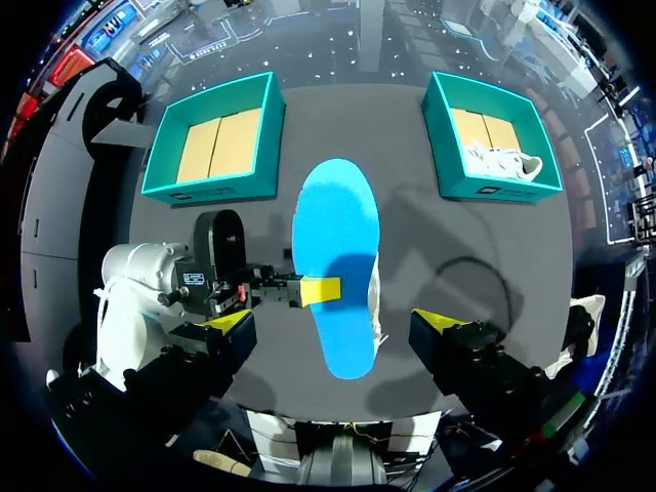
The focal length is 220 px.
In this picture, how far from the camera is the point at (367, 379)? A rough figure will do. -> about 448 millimetres
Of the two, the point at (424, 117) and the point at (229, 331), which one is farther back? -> the point at (424, 117)
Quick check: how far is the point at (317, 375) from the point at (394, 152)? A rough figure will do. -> about 593 millimetres
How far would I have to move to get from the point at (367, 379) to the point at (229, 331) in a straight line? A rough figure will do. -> about 504 millimetres
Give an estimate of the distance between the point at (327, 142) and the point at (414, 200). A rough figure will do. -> about 263 millimetres
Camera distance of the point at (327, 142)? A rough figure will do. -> about 525 millimetres
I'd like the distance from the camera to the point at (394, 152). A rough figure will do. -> about 509 millimetres
